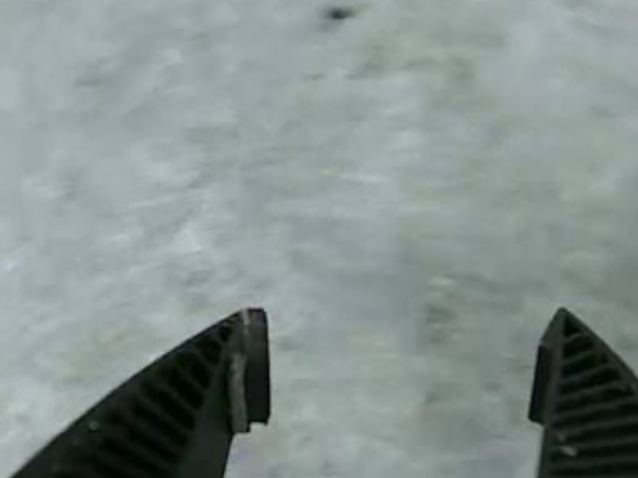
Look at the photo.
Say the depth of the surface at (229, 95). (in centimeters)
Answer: 16.2 cm
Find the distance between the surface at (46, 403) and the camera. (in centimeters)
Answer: 18.3 cm
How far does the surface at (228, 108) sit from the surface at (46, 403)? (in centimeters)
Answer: 8.3 cm
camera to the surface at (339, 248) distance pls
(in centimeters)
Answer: 17.2 cm
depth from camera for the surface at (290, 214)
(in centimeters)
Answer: 17.0 cm
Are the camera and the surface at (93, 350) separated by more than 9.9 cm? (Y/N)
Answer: Y
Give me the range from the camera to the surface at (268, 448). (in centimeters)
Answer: 18.6 cm
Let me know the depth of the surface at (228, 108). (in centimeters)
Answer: 16.3 cm
